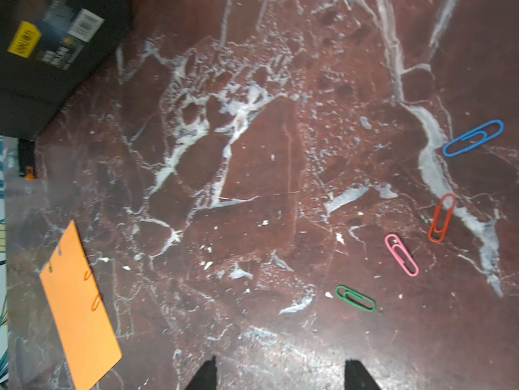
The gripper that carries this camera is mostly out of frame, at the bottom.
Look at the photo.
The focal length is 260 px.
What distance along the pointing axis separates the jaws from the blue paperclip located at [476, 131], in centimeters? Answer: It's 9.4 cm.
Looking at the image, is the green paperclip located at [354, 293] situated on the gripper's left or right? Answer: I'd say right.
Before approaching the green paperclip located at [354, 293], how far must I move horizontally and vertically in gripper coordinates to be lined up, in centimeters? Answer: It's 5.2 cm to the right and 3.5 cm down in the gripper's frame.
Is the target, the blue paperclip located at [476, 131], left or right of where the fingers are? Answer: Should be right.
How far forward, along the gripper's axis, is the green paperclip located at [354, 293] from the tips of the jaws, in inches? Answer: That'd be 3.3 in.
